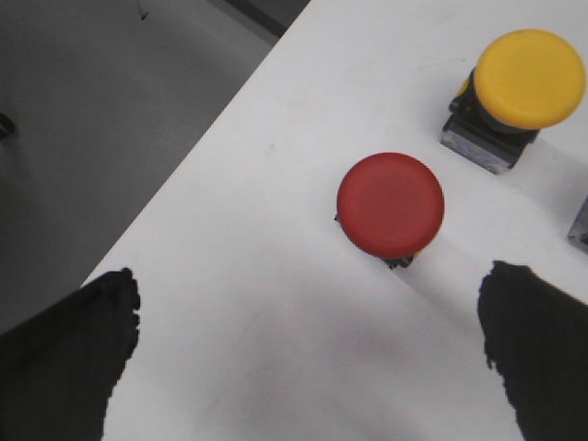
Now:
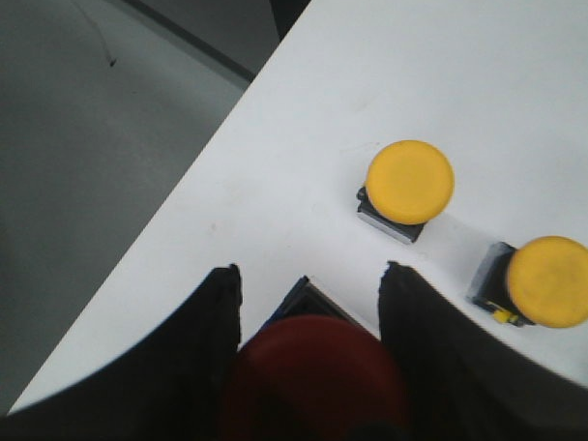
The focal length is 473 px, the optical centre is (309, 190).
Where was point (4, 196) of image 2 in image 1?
[32, 148]
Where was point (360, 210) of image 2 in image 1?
[448, 127]
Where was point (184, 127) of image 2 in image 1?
[214, 83]
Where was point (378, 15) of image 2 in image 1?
out of view
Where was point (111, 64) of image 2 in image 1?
[142, 18]
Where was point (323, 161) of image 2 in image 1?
[399, 78]
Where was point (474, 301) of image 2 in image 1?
[583, 240]
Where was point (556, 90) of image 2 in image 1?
out of view
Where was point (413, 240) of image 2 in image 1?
[511, 165]
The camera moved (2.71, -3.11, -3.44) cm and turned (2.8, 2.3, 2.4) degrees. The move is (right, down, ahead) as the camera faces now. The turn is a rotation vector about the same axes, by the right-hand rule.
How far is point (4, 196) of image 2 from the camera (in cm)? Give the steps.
Match in image 1: (32, 148)
Lens distortion: small
Without the rotation = (32, 148) rotated by (-2.8, -2.3, -2.4) degrees = (6, 183)
Parallax in y = 183 - 196 = -13 px
Pixels from centre = 183 - 190 = -7 px
Depth = (focal length × move down - pixels from centre × move ahead) / parallax = (473 × (-3.11) - (-7) × (-3.44)) / (-13) = (-1471.03 - 24.08) / (-13) = -1495.11 / (-13) = 115.0 cm
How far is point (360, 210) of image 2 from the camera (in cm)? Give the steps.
Match in image 1: (448, 127)
Lens distortion: small
Without the rotation = (448, 127) rotated by (-2.8, -2.3, -2.4) degrees = (425, 146)
Parallax in x = 425 - 360 = 65 px
Pixels from centre = 425 - 309 = 116 px
Depth = (focal length × move right - pixels from centre × move ahead) / parallax = (473 × 2.71 - 116 × (-3.44)) / 65 = (1281.83 - (-399.04)) / 65 = 1680.87 / 65 = 25.9 cm
